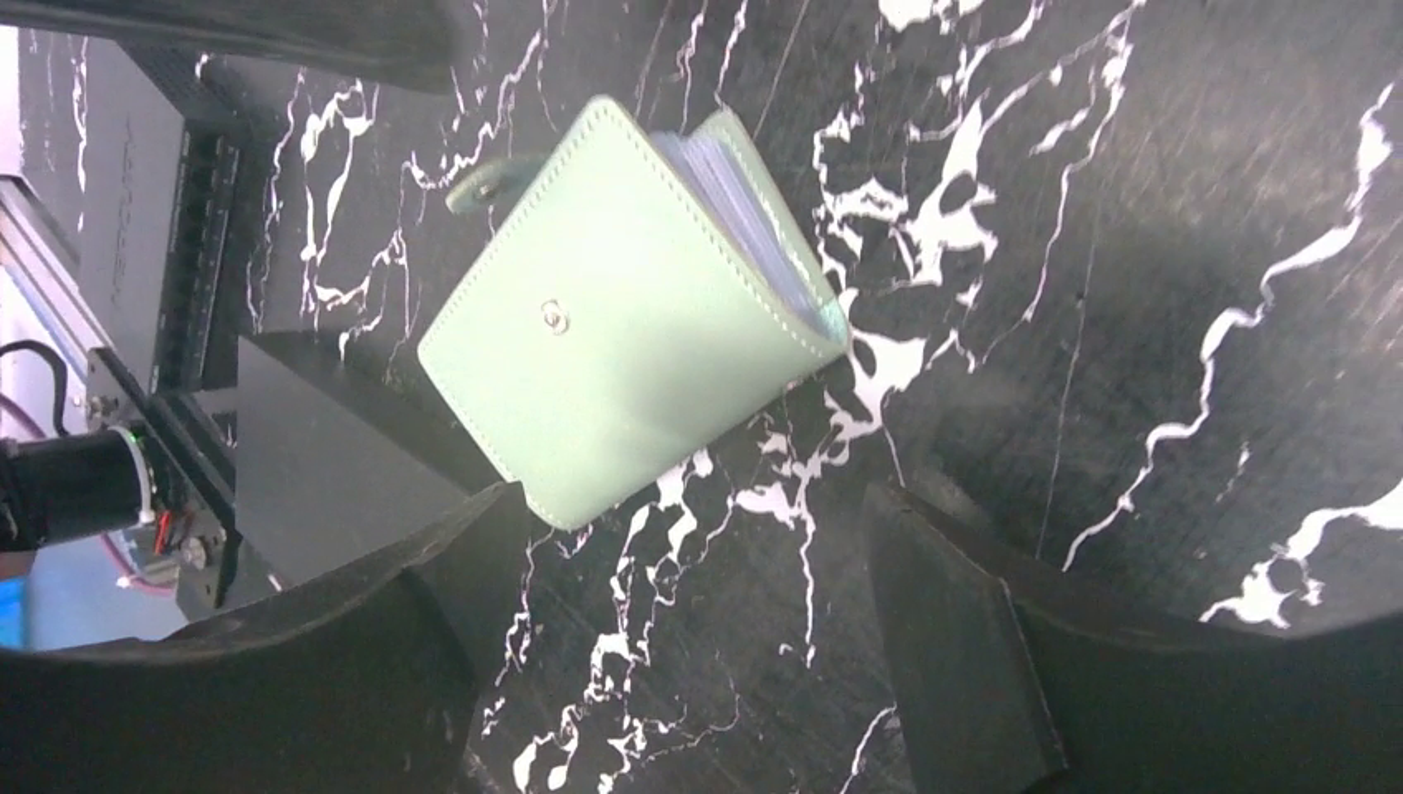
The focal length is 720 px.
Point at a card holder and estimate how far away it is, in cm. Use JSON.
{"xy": [621, 331], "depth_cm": 17.9}
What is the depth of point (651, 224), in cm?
16.5
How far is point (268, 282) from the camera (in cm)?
33.8
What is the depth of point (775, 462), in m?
0.197
